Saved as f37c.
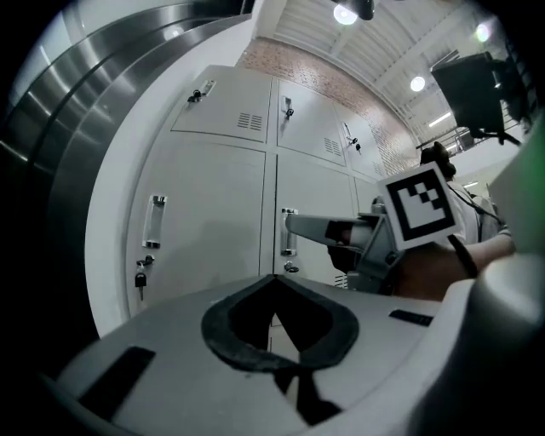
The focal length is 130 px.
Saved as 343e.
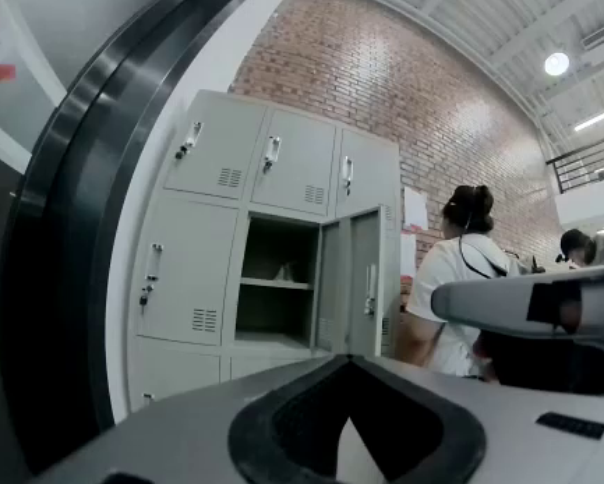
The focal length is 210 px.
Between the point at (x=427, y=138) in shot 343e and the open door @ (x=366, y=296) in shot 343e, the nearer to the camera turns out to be the open door @ (x=366, y=296) in shot 343e.
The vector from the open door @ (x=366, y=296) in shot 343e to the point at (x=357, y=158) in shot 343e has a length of 58.4 centimetres.
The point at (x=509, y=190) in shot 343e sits 190.2 centimetres from the camera.
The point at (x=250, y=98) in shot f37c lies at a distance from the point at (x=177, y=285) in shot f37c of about 54.7 centimetres.
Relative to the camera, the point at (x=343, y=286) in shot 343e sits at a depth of 56.6 centimetres.
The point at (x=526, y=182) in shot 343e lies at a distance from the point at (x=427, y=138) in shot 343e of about 248.8 centimetres.
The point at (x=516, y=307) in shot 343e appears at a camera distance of 6.2 centimetres.
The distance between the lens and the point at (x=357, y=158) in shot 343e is 82.0 centimetres.
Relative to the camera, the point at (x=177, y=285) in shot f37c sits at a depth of 19.6 centimetres.
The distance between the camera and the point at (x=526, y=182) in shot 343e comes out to 216.3 centimetres.
